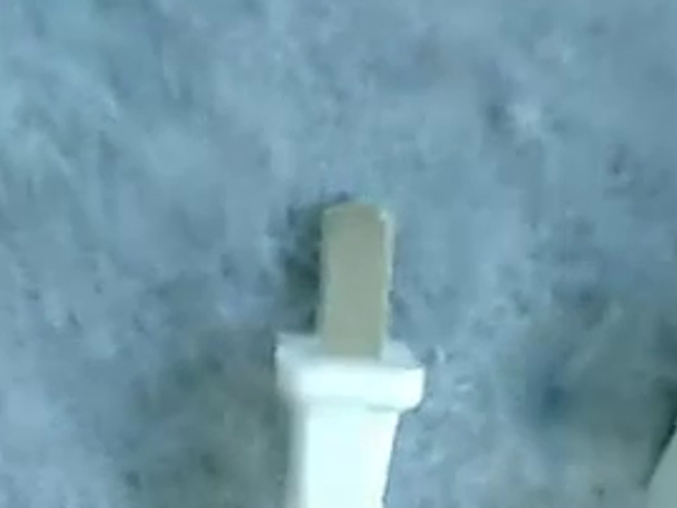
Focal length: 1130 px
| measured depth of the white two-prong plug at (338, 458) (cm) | 12 |
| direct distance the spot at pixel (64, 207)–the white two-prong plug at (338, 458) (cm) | 4 |
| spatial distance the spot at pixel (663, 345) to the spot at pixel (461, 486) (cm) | 3 |
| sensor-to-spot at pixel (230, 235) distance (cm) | 13 |
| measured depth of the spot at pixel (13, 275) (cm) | 13 |
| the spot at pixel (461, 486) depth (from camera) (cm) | 14 |
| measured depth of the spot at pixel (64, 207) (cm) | 13 |
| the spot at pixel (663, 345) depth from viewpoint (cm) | 14 |
